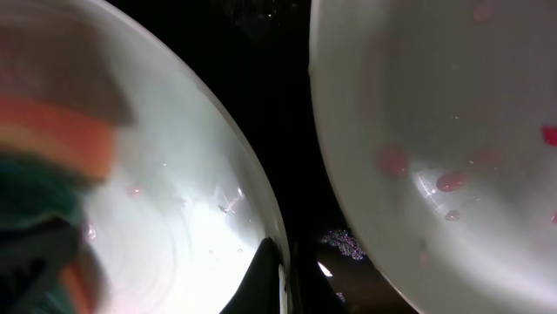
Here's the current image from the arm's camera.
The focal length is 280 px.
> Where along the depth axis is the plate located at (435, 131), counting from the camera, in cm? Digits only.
7.6
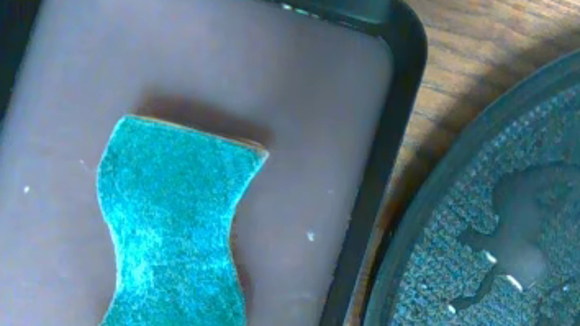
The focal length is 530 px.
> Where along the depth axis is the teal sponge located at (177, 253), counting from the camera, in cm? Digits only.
23.4
